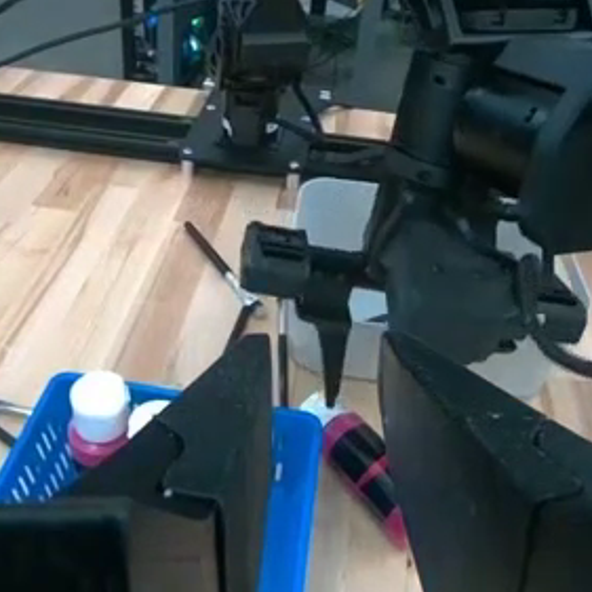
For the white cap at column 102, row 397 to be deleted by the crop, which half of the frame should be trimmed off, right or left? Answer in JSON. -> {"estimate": "left"}
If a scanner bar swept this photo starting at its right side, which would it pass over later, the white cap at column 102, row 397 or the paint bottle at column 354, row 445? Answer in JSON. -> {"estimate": "the white cap"}
